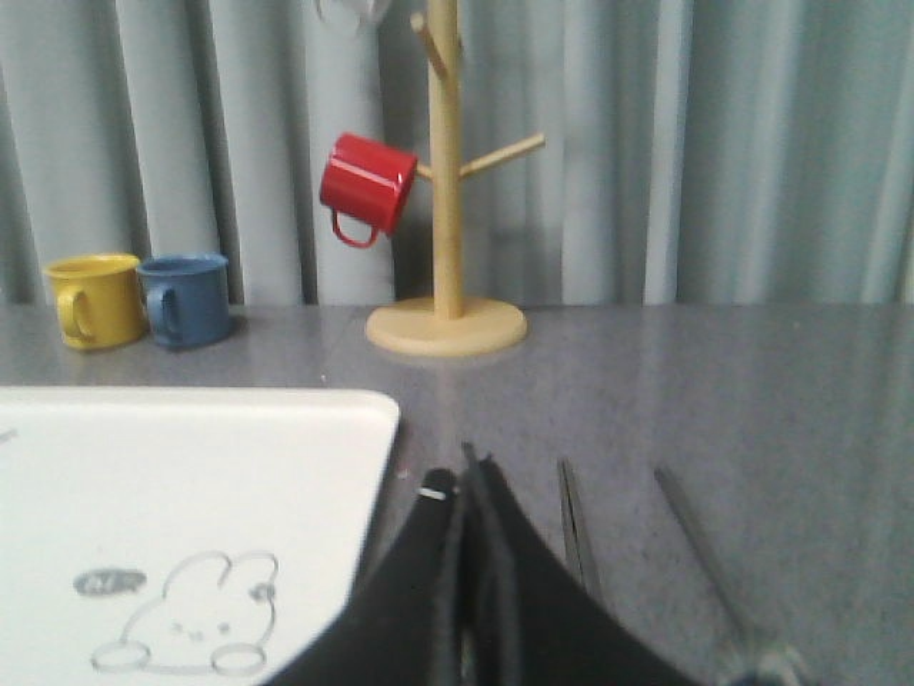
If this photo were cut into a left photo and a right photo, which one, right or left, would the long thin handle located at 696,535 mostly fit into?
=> right
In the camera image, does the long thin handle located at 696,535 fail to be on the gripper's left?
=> yes
